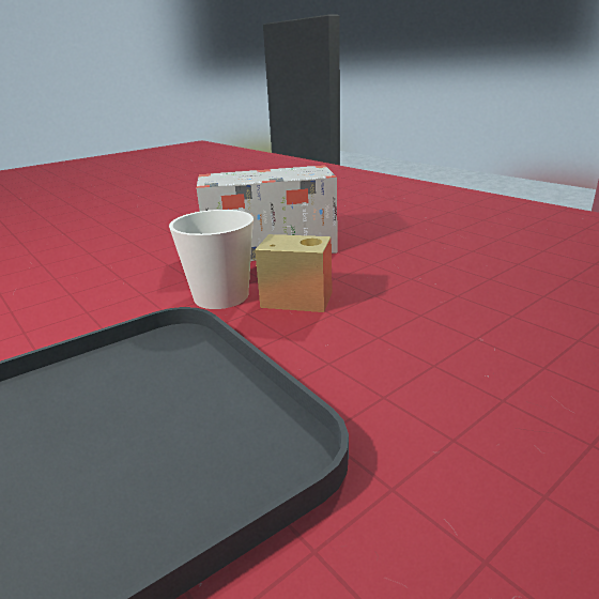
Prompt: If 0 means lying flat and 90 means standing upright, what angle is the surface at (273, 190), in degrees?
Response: 90

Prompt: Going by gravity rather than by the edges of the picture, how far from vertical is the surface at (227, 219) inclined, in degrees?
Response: 9

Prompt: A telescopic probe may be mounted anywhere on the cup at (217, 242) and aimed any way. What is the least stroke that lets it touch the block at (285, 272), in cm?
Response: 1.0

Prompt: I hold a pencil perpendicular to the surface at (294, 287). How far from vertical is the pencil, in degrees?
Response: 90

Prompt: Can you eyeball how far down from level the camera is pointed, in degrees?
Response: 27

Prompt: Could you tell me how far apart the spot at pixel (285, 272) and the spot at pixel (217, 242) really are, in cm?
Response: 6.6

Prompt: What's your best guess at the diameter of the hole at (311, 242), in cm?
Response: 2.1

